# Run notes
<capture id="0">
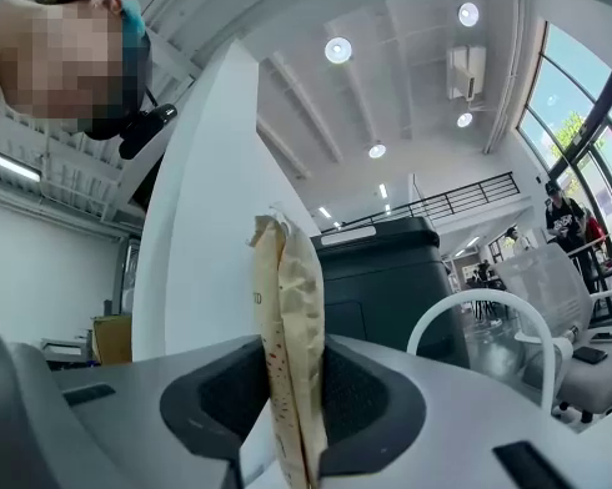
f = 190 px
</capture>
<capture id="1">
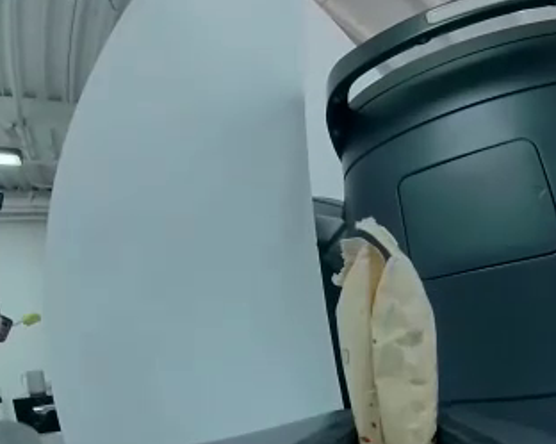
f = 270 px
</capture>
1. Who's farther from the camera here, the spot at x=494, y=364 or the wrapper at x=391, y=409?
That would be the spot at x=494, y=364.
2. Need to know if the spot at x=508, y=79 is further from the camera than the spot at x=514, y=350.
yes
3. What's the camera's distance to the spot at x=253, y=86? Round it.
1 foot from the camera.
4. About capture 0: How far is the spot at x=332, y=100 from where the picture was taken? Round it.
13 feet, roughly.
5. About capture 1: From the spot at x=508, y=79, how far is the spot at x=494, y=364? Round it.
Estimated: 1 foot.
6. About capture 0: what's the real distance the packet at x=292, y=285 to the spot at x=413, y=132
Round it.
The distance is about 22 feet.
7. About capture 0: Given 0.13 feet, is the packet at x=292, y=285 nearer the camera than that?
no
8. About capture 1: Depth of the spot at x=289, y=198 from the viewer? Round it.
1 foot from the camera.
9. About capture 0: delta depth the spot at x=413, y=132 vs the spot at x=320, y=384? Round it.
Roughly 16 feet farther from the camera.
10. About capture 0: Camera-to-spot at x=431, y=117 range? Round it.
Estimated at 14 feet.
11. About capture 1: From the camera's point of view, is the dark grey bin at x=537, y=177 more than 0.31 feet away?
yes
